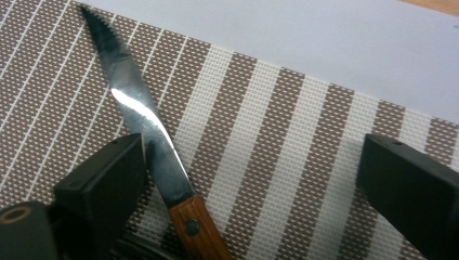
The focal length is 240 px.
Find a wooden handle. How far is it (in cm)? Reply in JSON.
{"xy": [202, 241], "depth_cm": 8.5}
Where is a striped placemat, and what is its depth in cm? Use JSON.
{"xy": [269, 127], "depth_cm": 10.2}
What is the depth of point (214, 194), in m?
0.097
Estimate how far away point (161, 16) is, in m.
0.112
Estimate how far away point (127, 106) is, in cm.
10.5
